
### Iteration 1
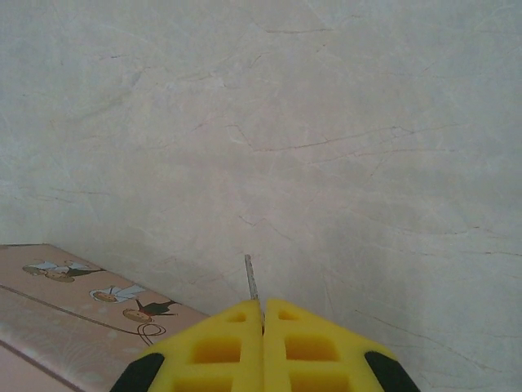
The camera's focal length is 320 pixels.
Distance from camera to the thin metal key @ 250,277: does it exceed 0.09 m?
Yes

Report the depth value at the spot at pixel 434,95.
Somewhere near 0.152 m.

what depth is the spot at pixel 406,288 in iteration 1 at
I'd estimate 0.145 m.


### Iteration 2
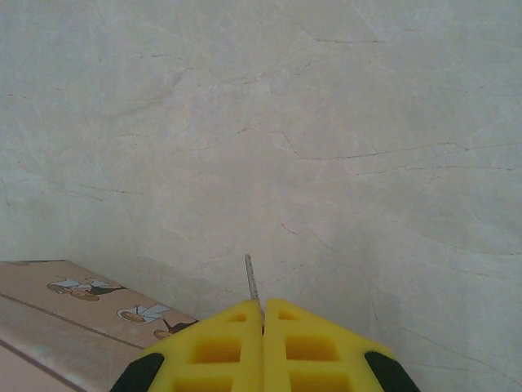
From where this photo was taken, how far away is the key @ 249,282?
0.163 m, roughly.


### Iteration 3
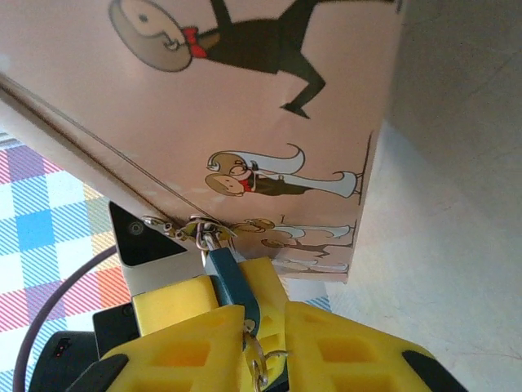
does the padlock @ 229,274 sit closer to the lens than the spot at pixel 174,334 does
No

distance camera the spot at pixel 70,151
Estimated at 0.076 m.

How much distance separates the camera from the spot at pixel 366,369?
Maybe 0.059 m.


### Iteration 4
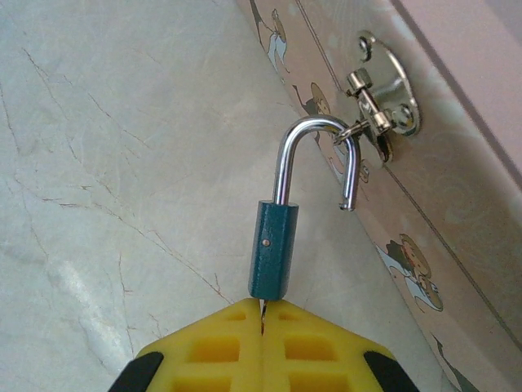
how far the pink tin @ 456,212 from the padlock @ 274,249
About 0.042 m apart.

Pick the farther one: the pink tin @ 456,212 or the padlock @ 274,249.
The padlock is farther.

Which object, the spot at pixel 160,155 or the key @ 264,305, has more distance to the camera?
The spot at pixel 160,155 is farther.

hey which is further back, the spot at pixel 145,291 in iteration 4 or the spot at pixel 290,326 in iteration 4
That would be the spot at pixel 145,291 in iteration 4.

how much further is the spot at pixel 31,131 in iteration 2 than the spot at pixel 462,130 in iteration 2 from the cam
The gap is 0.071 m.

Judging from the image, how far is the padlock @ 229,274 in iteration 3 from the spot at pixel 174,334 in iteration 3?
I'd say 0.032 m.

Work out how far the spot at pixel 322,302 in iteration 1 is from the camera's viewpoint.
I'd say 0.155 m.

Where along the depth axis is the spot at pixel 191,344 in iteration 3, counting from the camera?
Looks like 0.072 m.

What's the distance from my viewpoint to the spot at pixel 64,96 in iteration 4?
Somewhere near 0.153 m.

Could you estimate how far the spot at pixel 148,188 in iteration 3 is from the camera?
The camera is 0.093 m from the spot at pixel 148,188 in iteration 3.

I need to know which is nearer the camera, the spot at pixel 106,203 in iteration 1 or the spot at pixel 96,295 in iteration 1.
Looks like the spot at pixel 96,295 in iteration 1.

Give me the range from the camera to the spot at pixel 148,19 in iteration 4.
The depth is 0.158 m.

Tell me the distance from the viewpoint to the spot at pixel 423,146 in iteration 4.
Its depth is about 0.055 m.

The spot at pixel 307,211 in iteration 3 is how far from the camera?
Depth: 0.099 m.

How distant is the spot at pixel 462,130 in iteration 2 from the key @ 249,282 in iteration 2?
I'd say 0.127 m.

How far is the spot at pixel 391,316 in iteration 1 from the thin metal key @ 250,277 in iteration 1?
Around 0.068 m, point to point.

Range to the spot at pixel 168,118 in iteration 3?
It's roughly 0.065 m from the lens.

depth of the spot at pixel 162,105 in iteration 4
0.148 m from the camera.

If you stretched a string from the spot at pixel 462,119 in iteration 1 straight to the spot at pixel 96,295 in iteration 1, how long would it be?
Roughly 0.189 m.

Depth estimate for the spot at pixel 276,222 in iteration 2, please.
0.168 m.

